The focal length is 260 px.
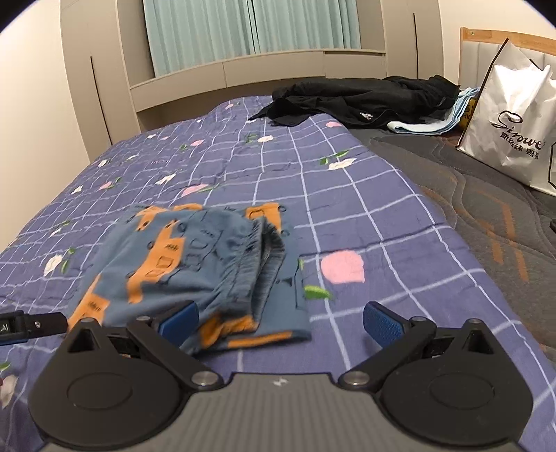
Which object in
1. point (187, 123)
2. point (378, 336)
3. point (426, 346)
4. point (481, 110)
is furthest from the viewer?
point (187, 123)

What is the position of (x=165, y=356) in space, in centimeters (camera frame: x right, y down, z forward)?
(-3.3, 3.3, 6.3)

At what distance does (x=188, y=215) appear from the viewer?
0.247 metres

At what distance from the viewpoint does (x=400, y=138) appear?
0.634 meters

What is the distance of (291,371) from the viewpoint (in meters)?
0.149

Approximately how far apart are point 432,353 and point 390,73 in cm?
202.1

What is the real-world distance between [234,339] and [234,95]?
1848mm

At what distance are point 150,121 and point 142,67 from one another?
0.514 m

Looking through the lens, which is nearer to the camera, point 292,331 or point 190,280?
point 292,331

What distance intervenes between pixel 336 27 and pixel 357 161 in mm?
2062

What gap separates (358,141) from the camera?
0.462 m

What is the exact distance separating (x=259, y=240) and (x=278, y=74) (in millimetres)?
1689

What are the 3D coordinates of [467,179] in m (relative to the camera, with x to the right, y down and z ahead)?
(0.380, -0.128, 0.417)

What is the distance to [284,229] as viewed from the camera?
0.830 feet

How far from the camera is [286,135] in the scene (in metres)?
0.598

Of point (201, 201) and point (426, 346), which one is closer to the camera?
point (426, 346)

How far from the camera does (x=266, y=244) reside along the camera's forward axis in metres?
0.216

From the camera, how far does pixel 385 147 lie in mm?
572

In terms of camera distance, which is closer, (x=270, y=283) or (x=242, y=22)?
(x=270, y=283)

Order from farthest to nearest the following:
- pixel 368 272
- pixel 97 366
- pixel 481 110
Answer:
pixel 481 110, pixel 368 272, pixel 97 366

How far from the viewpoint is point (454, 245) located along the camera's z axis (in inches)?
8.66

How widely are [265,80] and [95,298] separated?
172.6cm

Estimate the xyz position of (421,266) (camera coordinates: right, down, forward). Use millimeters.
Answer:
(127, 22, 210)
